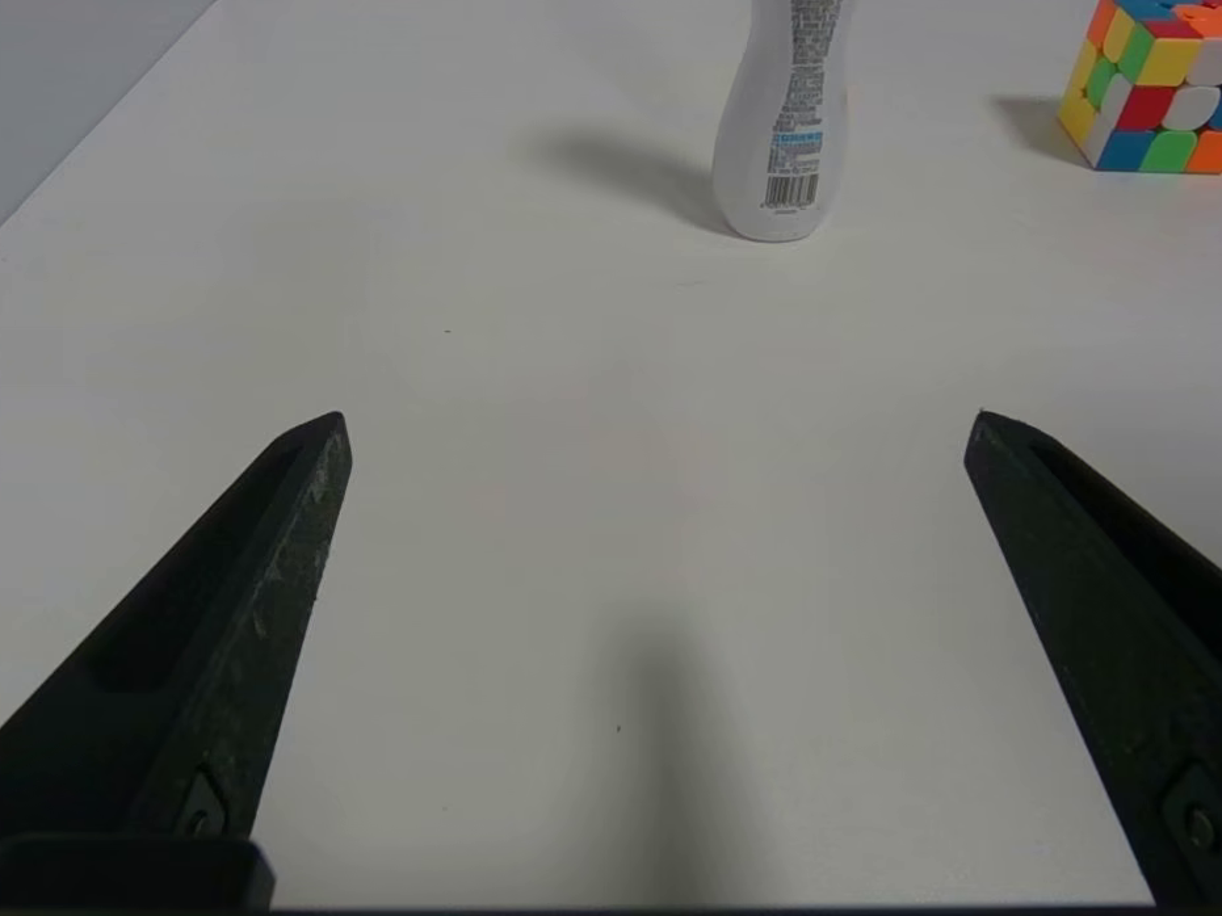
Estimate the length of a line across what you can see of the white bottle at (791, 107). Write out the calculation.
Real size ~ 4.8 cm
Edge pixels: (727, 99), (844, 114)
Apparent size = sqrt((844 - 727)**2 + (114 - 99)**2) = 118 px
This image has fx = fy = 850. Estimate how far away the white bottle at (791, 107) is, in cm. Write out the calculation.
Depth = focal length * real size / apparent size = 850 * 4.8 / 118 = 34.6 cm
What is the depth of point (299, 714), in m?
0.23
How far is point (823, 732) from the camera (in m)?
0.23
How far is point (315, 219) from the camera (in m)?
0.41
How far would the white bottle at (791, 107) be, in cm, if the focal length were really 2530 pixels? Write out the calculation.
Depth = focal length * real size / apparent size = 2530 * 4.8 / 118 = 102.9 cm
